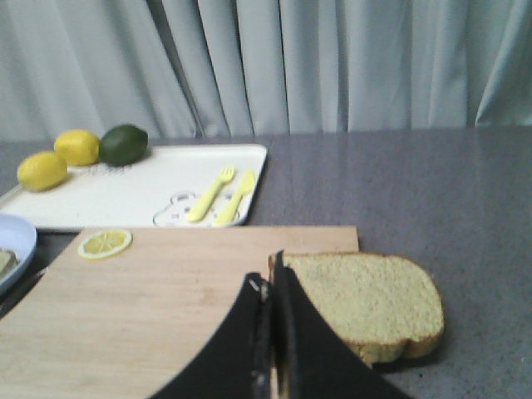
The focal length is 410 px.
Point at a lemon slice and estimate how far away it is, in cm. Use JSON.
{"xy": [105, 243], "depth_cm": 47.2}
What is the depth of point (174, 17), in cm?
71.8
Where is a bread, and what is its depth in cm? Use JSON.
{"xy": [366, 301], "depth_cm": 34.0}
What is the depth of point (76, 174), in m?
0.692
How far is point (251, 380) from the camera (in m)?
0.065
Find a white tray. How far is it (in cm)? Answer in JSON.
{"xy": [142, 194], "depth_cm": 60.4}
